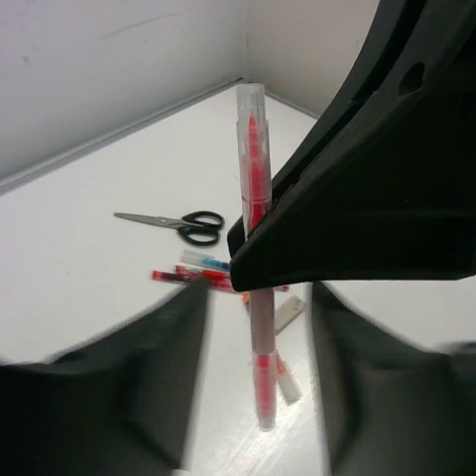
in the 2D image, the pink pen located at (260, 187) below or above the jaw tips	above
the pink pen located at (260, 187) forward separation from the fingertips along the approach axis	0.7 centimeters
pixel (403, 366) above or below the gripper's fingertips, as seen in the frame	below
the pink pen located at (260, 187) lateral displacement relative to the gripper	right 0.2 centimeters
